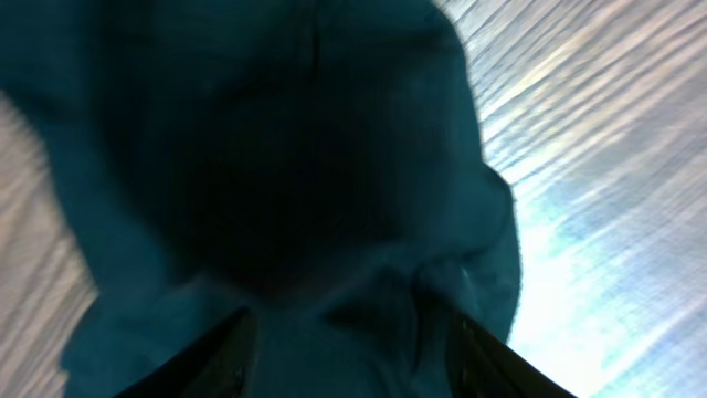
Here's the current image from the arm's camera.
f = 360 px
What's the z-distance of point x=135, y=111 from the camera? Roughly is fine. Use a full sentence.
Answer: Relative to the camera, point x=135, y=111 sits at a depth of 165 millimetres.
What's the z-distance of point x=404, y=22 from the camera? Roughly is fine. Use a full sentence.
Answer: Relative to the camera, point x=404, y=22 sits at a depth of 153 millimetres.
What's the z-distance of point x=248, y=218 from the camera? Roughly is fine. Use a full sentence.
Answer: Relative to the camera, point x=248, y=218 sits at a depth of 178 millimetres.
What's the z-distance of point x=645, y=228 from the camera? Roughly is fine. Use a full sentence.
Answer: Relative to the camera, point x=645, y=228 sits at a depth of 184 millimetres.
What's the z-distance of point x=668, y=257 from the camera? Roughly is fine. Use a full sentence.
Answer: Relative to the camera, point x=668, y=257 sits at a depth of 189 millimetres.
